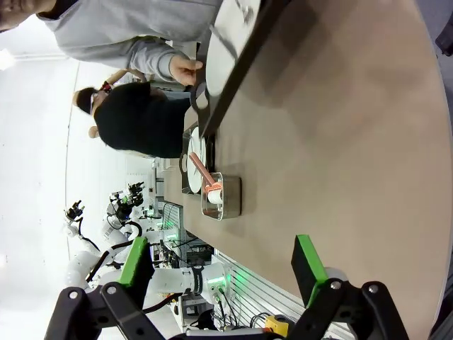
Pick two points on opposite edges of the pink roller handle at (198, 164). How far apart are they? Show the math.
Real size ≈ 10.8 cm
Edges: (190, 153), (212, 184)
Size in pixels = sqrt((212 - 190)^2 + (184 - 153)^2) = 38 px
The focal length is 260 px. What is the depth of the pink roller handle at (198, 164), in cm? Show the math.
Depth = focal length * real size / size in pixels = 260 * 10.8 / 38 = 73.9 cm
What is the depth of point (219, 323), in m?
1.143
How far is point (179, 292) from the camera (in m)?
1.012
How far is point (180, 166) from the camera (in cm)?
132.3
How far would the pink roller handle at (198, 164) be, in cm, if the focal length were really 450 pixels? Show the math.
Depth = focal length * real size / size in pixels = 450 * 10.8 / 38 = 127.9 cm
